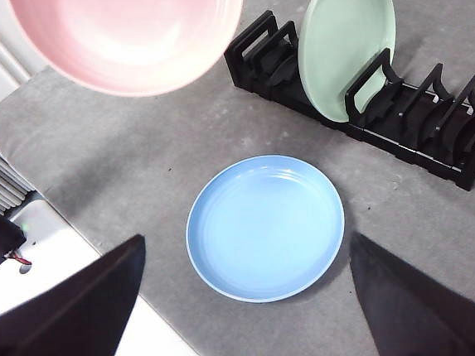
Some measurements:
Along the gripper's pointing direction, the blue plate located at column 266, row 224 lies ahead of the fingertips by 12 inches.
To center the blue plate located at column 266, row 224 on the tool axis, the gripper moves 1 inch right and 7 inches down.
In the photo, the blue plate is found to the right of the gripper.
